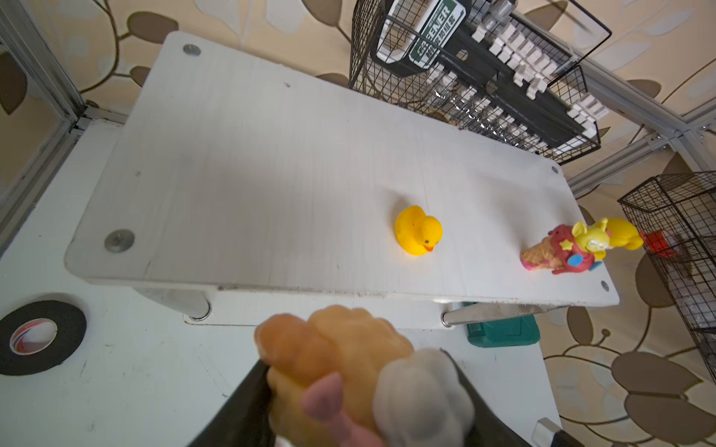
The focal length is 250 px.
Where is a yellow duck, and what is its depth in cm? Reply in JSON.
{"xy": [418, 228], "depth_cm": 19.3}
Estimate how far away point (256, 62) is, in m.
0.228
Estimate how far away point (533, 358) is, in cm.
64.5
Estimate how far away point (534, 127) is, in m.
0.350
